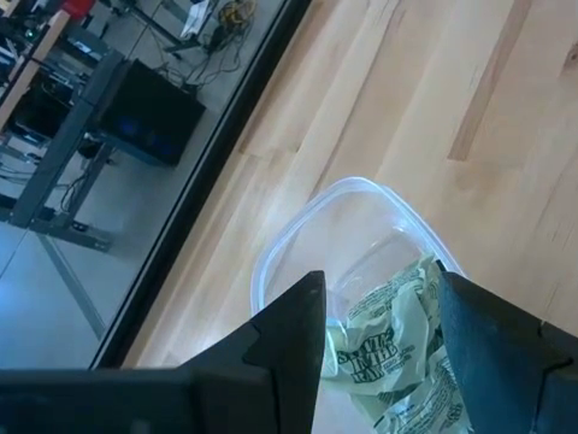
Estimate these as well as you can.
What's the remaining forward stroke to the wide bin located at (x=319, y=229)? approximately 144 millimetres
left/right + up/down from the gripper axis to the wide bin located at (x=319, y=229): left: 29 millimetres; down: 38 millimetres
